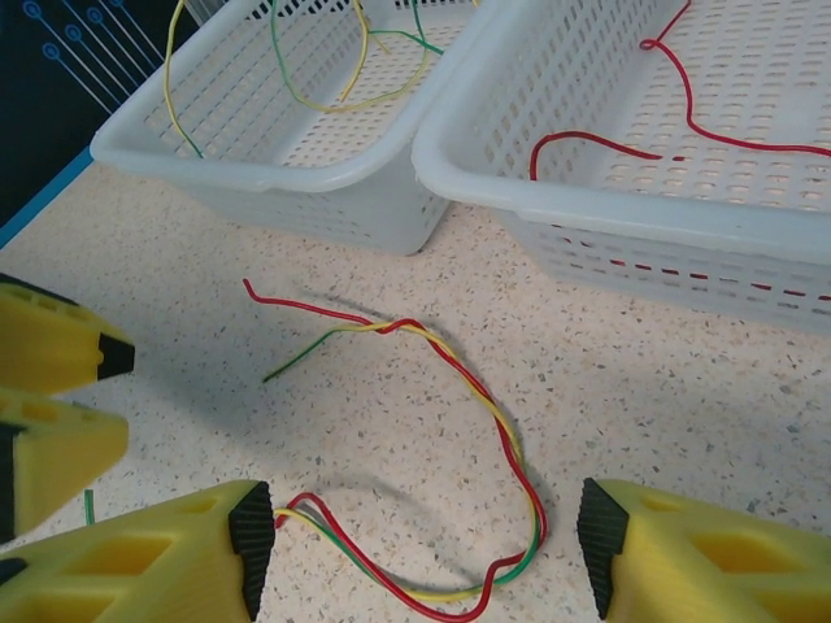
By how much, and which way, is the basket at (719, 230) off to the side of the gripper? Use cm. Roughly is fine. Right 8 cm
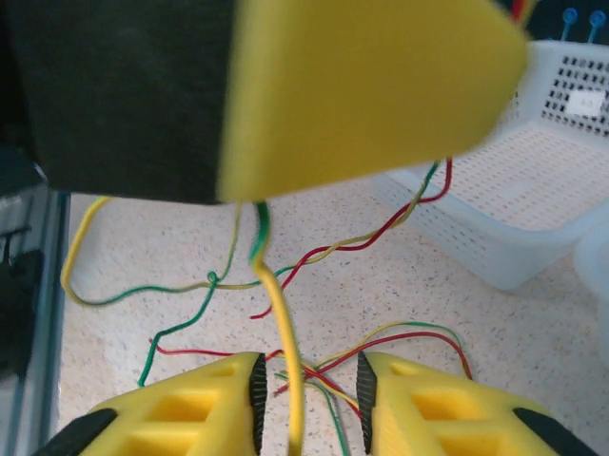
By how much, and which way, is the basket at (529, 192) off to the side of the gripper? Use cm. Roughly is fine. Right 25 cm
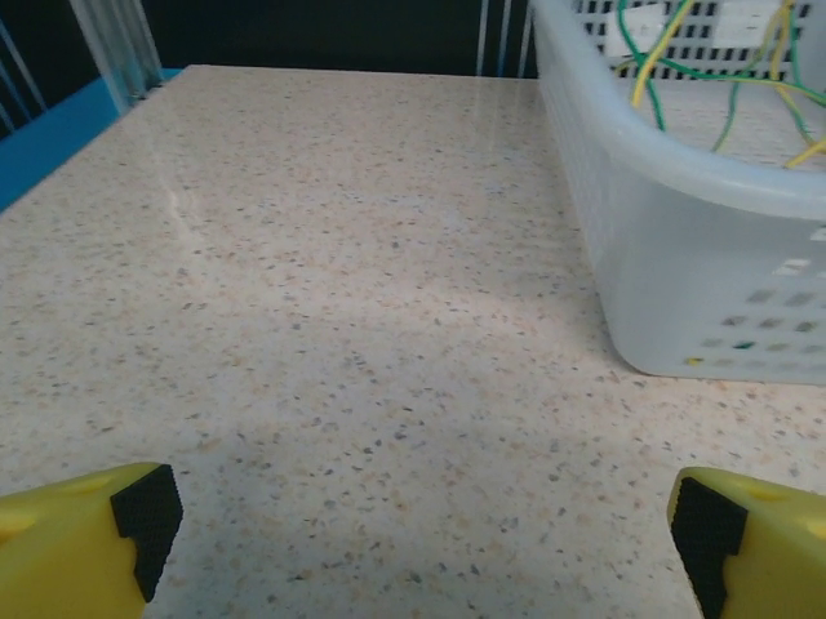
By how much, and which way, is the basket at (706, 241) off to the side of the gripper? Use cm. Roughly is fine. Right 7 cm
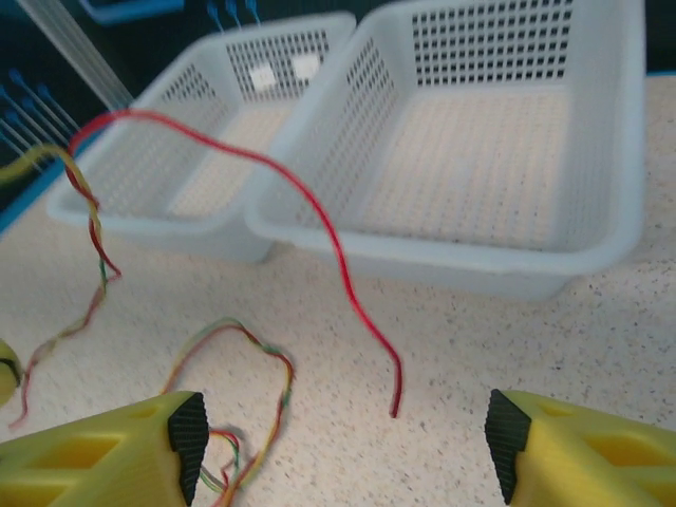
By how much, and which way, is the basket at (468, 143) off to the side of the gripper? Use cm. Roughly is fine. Right 13 cm
